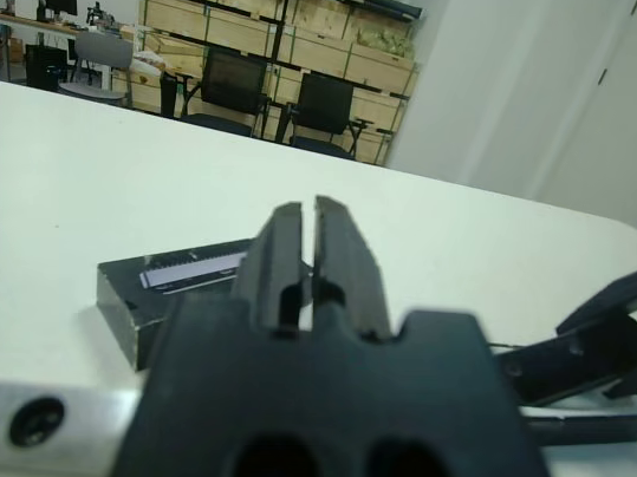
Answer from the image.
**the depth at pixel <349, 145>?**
approx. 292.7 centimeters

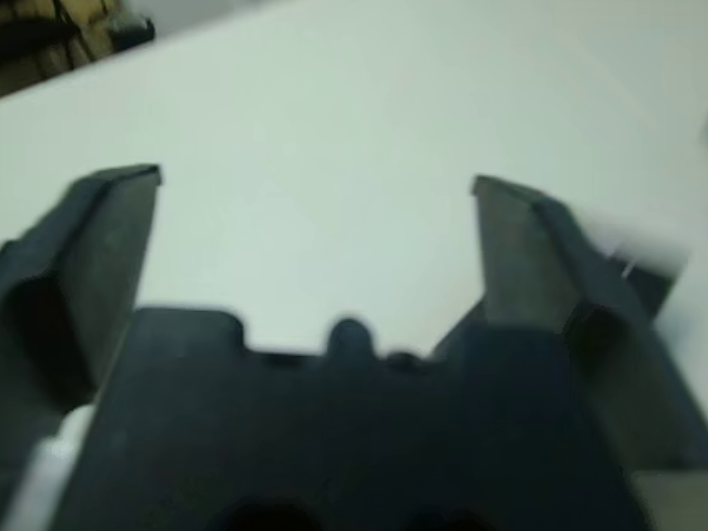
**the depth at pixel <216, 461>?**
approx. 4.5 centimeters

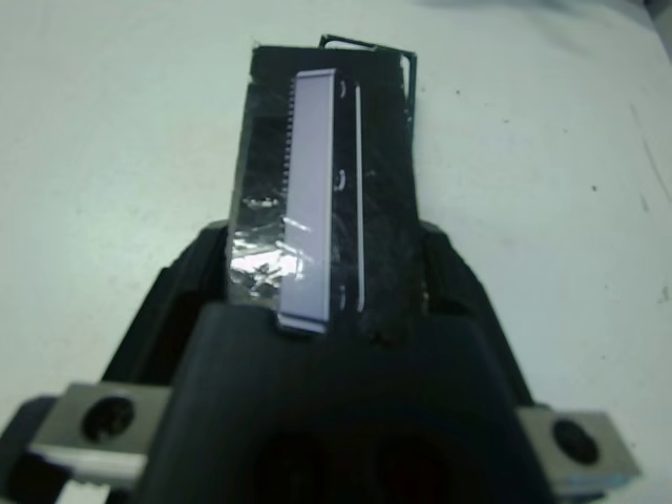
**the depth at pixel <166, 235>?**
approx. 13.1 centimeters

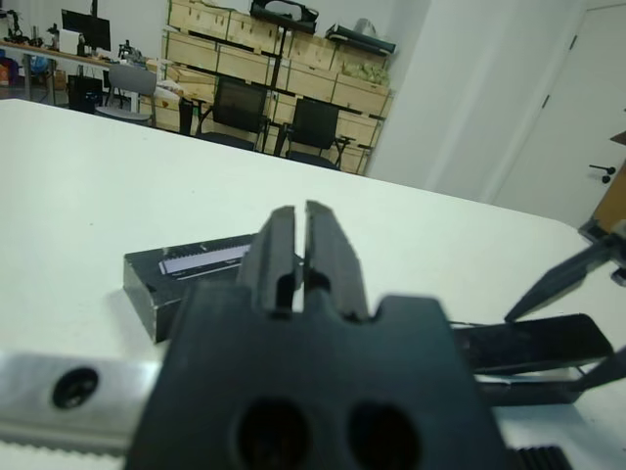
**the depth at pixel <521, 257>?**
approx. 45.0 centimeters

